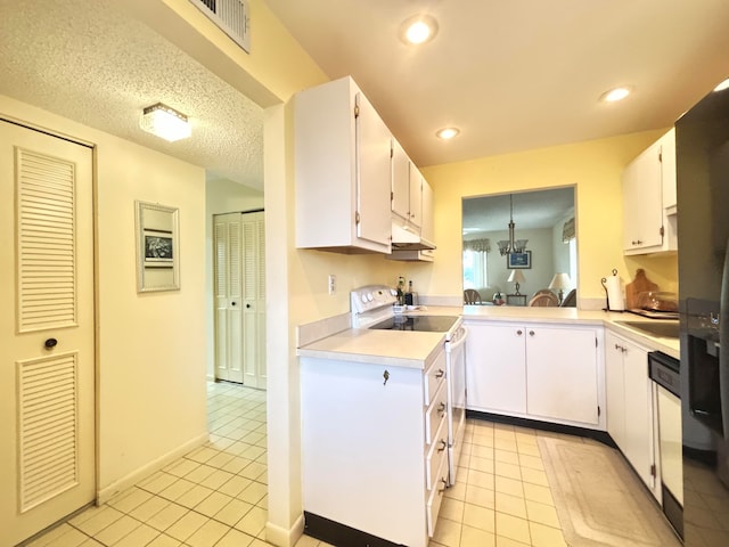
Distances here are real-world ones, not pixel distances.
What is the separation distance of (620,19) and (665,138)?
1036 millimetres

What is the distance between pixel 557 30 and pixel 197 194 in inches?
100

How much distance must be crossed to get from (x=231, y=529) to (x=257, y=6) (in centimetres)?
247

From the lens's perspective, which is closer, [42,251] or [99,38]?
[99,38]

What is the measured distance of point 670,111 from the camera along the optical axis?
7.11ft

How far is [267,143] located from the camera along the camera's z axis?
57.5 inches

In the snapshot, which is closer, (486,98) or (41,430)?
(41,430)

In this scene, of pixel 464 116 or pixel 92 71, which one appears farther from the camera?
pixel 464 116

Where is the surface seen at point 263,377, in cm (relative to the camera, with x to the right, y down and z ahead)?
(-115, 119, 337)

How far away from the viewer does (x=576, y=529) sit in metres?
1.45

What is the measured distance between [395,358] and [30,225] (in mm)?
1955

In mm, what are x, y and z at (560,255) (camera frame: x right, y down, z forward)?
(3546, -319, 5316)

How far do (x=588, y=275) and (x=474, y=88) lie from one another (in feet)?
6.40

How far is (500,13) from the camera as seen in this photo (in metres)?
1.33

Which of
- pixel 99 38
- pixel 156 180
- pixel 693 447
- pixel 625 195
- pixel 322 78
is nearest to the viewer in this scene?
pixel 693 447

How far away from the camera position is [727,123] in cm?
77

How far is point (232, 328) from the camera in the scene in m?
3.51

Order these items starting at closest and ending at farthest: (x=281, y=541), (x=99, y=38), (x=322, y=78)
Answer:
(x=99, y=38) < (x=281, y=541) < (x=322, y=78)

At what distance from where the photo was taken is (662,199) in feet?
6.59

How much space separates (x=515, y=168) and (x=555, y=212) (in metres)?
2.62

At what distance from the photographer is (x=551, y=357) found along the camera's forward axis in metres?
2.29

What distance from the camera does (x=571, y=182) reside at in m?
2.73

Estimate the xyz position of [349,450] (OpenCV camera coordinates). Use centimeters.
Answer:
(-7, 83, 138)
